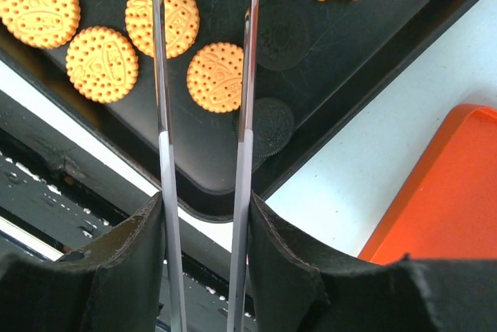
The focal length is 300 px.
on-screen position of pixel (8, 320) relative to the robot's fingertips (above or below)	below
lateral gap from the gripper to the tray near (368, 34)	right: 11.9 centimetres
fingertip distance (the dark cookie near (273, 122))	9.7 centimetres
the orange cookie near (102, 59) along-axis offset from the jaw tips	9.9 centimetres
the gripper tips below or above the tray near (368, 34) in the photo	below
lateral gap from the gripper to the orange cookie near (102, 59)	left: 7.0 centimetres
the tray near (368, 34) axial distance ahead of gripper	12.9 centimetres
